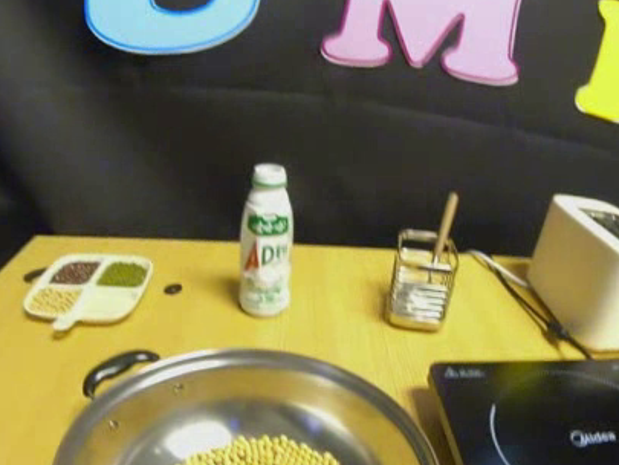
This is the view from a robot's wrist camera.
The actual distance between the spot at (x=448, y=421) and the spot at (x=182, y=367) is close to 0.230 m.
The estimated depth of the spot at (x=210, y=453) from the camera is 0.349 m.
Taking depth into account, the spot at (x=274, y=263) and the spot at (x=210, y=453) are 0.282 m apart.
